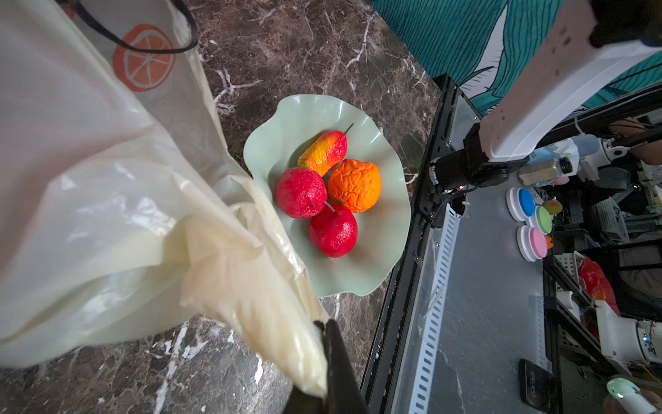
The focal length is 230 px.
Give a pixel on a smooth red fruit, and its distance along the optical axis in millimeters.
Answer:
(333,231), 260 millimeters

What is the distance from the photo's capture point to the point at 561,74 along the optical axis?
20.3cm

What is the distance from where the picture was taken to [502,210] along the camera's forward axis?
0.597 metres

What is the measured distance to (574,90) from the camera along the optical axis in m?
0.214

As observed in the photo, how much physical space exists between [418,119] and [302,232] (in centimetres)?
36.7

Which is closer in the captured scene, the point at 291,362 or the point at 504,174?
the point at 291,362

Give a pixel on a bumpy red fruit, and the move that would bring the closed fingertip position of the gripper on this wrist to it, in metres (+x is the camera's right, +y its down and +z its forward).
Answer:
[300,192], offset (-0.026, -0.059, 0.150)

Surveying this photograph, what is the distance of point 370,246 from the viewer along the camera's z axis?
12.21 inches

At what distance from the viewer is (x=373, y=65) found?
0.458 m

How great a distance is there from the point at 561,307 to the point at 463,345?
412mm

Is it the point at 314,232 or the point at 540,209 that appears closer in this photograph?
the point at 314,232

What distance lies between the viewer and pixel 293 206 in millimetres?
245

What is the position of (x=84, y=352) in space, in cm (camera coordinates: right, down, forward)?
(-18.8, 11.2, 18.2)

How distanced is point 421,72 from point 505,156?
12.27 inches

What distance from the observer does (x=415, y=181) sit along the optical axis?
446 millimetres

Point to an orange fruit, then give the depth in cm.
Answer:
(353, 185), 28.2 cm

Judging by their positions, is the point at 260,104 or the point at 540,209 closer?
the point at 260,104

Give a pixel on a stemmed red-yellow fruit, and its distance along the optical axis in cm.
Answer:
(324,152), 28.9 cm

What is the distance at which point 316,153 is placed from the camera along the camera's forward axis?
0.942ft

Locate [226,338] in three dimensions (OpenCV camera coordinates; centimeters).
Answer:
(-9.9, 12.9, 23.2)

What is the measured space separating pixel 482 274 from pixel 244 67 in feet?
1.855
